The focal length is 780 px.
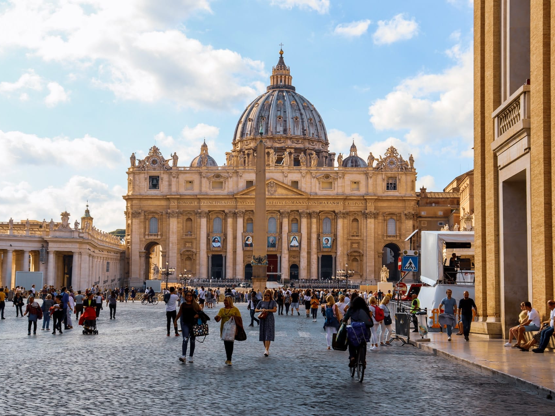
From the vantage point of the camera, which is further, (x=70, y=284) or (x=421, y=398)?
(x=70, y=284)

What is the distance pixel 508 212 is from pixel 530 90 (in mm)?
3178

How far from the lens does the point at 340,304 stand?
2050cm

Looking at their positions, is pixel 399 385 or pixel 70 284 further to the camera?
pixel 70 284

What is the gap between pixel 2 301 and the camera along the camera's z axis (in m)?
29.9

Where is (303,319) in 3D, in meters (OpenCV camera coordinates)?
(1.11, 4.81, 33.75)

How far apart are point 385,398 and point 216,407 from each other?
7.21 feet

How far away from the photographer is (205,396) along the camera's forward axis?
971 centimetres

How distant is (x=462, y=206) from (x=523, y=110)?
2537 inches

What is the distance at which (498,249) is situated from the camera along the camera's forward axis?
18.1 meters

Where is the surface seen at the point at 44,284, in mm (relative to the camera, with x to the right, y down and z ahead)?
(-20737, 6792, 69603)

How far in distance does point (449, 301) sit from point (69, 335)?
9999mm

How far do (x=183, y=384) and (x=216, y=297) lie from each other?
4560 cm

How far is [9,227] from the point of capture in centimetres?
6779

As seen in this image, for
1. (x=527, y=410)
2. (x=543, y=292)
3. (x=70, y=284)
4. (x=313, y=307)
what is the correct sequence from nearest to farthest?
(x=527, y=410) → (x=543, y=292) → (x=313, y=307) → (x=70, y=284)

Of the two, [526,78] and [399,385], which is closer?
[399,385]

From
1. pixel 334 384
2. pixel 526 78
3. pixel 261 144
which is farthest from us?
pixel 261 144

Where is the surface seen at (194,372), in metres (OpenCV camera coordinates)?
(-1.31, 2.60, 12.32)

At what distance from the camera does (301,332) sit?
23766 mm

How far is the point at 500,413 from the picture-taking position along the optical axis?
8518 mm

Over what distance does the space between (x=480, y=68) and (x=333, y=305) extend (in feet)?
24.7

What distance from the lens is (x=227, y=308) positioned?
45.4 feet

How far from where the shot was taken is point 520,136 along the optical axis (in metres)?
16.4
